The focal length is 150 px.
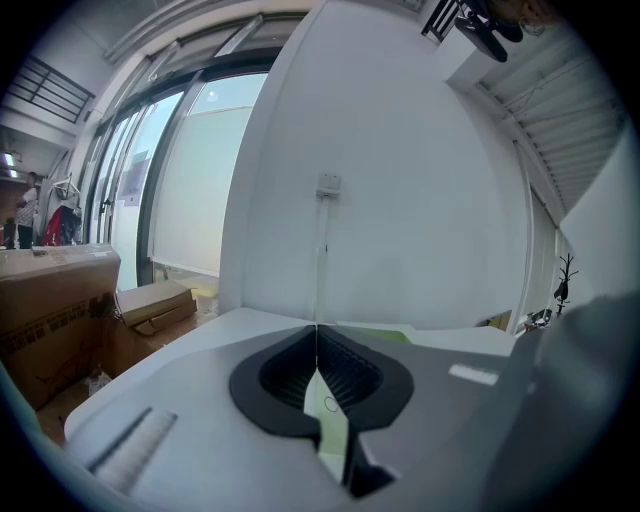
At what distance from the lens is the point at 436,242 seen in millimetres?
568

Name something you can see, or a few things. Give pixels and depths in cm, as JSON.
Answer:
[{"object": "folder", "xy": [385, 333], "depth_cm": 36.2}]

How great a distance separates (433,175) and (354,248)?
0.53m

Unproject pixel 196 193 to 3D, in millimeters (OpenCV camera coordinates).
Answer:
(-812, -393, 806)

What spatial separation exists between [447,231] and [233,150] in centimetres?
130.3

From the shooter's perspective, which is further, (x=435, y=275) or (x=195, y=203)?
(x=195, y=203)

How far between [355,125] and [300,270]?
2.133 feet

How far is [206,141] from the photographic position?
0.79 metres

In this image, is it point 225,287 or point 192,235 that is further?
point 192,235

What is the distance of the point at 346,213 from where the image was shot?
1.786ft

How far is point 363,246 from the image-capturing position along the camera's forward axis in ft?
1.81

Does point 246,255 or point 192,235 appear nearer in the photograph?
point 246,255

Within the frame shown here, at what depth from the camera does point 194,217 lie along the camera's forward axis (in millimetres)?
817

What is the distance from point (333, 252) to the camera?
0.55 m

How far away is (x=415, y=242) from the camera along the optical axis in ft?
1.84

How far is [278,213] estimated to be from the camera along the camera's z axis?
0.53 m

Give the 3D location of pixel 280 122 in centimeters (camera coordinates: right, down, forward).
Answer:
(-15.8, -54.2, 50.4)

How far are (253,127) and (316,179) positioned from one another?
353 millimetres
